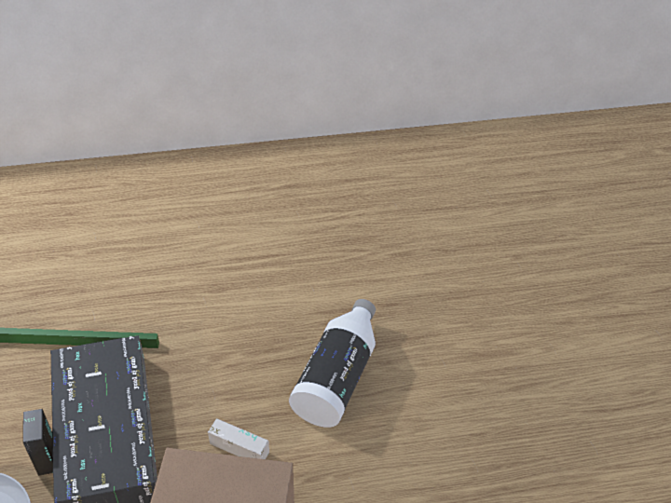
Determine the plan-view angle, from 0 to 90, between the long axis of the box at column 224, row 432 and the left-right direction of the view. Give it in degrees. 25
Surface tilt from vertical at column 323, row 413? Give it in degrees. 0
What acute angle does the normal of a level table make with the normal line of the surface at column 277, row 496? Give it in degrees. 0
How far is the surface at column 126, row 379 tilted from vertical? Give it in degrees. 90
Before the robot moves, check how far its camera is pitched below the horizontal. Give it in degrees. 48
